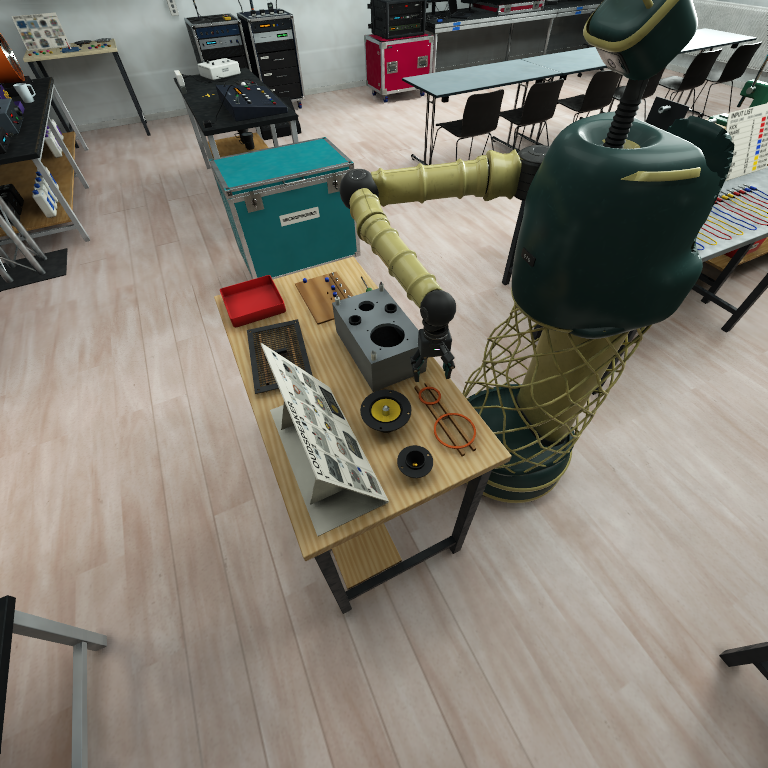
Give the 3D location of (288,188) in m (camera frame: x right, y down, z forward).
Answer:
(-0.580, -1.187, 2.417)

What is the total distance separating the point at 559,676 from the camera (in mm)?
1434

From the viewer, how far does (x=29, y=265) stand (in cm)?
318.5

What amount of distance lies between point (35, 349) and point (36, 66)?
4.387 metres

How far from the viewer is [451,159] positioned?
14.323 feet

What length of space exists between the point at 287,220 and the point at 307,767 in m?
2.643

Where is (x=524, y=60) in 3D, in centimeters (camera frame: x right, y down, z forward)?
(145.7, -335.5, 412.9)

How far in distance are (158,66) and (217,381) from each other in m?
5.197

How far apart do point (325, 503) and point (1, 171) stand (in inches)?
205.39

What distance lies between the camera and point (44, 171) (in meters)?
2.984

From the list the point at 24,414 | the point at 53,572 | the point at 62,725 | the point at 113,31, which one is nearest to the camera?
the point at 62,725

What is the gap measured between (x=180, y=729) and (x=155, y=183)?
4594 millimetres

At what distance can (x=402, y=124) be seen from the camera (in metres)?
5.098

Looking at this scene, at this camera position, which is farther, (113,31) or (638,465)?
(113,31)

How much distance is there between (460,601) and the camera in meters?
1.595

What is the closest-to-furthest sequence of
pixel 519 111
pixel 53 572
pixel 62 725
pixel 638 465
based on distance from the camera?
pixel 62 725 < pixel 53 572 < pixel 638 465 < pixel 519 111

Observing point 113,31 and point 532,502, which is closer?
point 532,502

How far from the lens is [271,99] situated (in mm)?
3048

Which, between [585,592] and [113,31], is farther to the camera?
[113,31]

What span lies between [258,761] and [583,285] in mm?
1782

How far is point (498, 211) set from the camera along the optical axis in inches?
142.03

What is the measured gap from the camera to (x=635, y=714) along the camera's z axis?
136.3 centimetres

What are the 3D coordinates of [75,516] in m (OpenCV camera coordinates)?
(-1.437, 0.617, 1.854)
